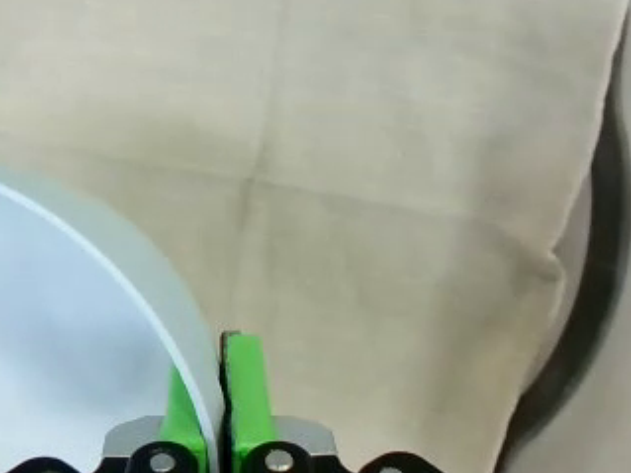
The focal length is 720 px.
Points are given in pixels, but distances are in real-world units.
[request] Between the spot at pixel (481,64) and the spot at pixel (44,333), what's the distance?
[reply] 14.4 cm
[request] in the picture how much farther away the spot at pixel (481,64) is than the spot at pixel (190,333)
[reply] 6.6 cm
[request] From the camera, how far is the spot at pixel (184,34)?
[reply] 21.6 cm
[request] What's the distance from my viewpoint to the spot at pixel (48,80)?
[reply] 22.5 cm
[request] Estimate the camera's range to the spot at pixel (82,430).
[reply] 18.1 cm
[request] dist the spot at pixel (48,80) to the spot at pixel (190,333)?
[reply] 12.8 cm
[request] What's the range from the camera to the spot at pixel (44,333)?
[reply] 17.2 cm
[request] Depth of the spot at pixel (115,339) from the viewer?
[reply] 16.9 cm
